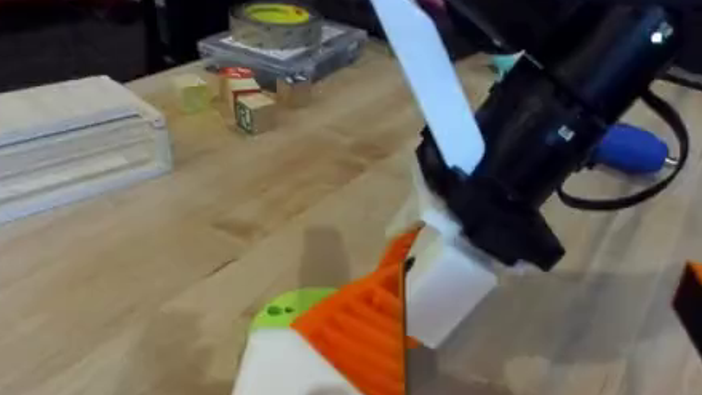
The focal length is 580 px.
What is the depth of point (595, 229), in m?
0.528
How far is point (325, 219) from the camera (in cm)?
49.2
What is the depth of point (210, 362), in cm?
35.7
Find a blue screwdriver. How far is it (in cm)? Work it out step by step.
Position in the image: (627, 146)
Endpoints: (625, 172), (639, 127)
Apparent size = sqrt((639 - 625)**2 + (172 - 127)**2) = 47 px
Real size ~ 4.7 cm
Distance from the camera = focal length * real size / apparent size = 580 * 4.7 / 47 = 58.0 cm
